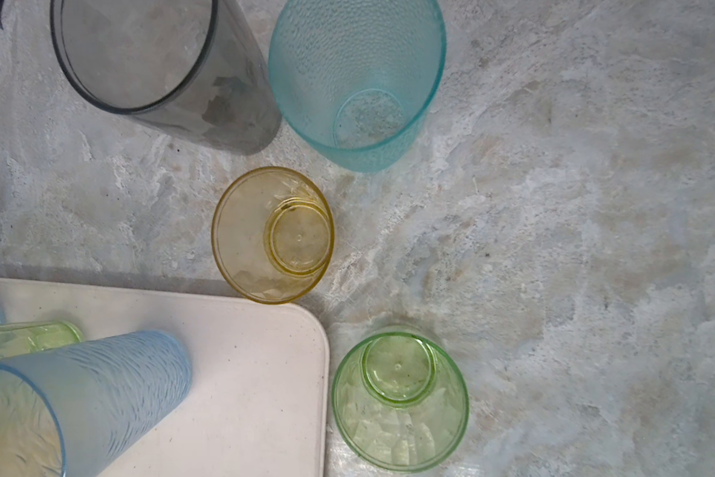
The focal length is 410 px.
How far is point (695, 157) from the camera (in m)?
0.257
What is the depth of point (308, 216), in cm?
31.3
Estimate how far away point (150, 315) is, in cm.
34.3
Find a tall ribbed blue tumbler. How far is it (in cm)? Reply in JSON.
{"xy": [20, 468], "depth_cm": 24.6}
